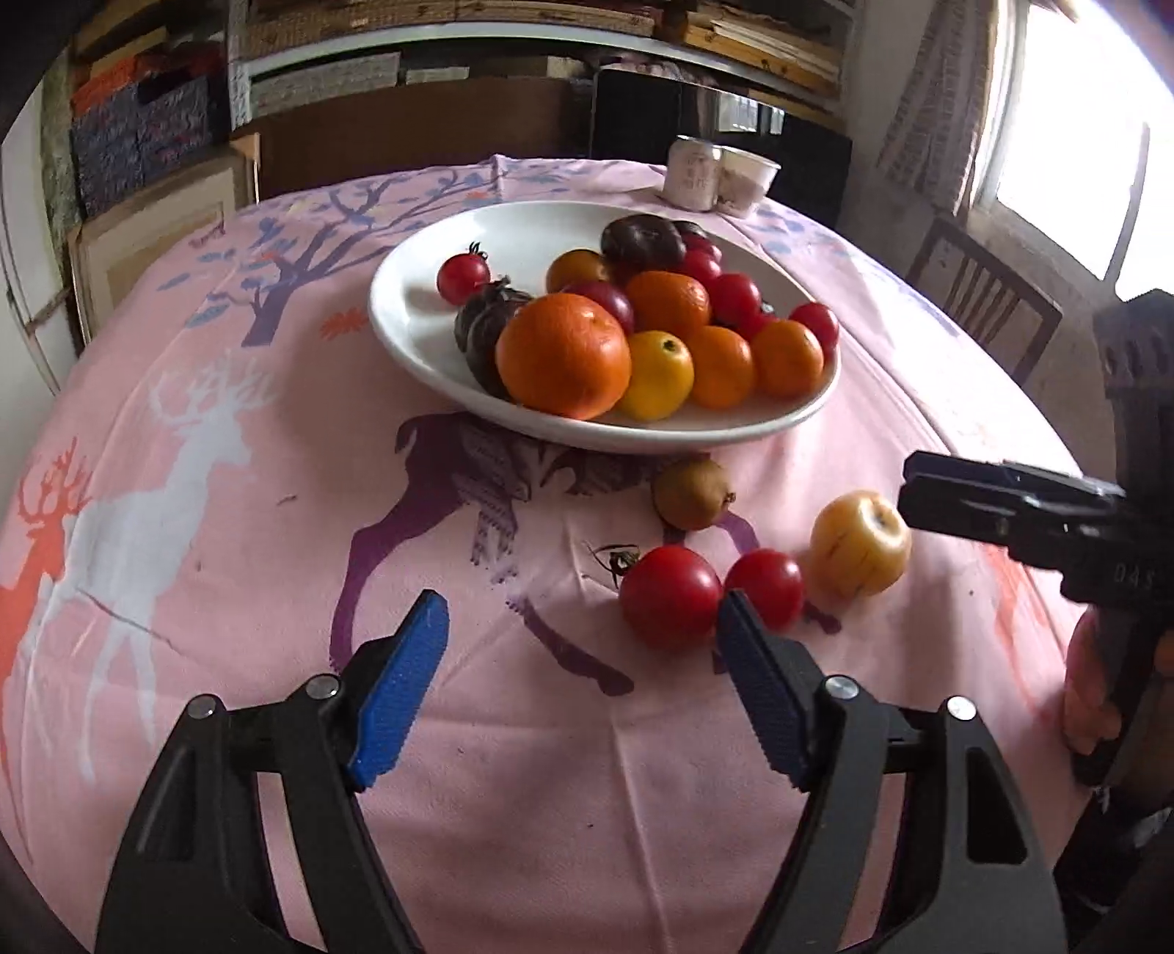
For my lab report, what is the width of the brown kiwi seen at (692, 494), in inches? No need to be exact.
That'd be about 1 inch.
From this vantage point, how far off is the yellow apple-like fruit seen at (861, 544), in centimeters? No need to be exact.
Maybe 14 centimeters.
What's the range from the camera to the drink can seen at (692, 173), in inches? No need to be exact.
Around 17 inches.
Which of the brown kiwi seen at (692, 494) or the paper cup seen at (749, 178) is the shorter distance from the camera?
The brown kiwi.
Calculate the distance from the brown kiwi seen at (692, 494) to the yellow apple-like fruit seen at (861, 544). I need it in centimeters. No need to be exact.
approx 6 centimeters
